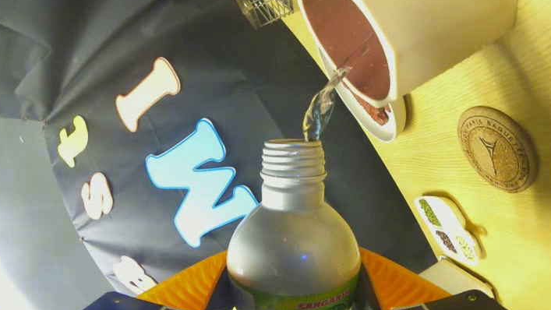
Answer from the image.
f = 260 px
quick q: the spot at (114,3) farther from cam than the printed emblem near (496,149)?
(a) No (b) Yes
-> (b)
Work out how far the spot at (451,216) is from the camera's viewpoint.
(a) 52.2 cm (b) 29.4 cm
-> (b)
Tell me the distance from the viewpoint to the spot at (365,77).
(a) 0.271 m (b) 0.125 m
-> (b)
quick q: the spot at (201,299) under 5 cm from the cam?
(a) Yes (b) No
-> (b)
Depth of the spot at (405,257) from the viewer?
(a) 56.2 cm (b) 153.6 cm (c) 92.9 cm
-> (a)
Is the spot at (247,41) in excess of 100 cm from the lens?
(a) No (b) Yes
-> (a)
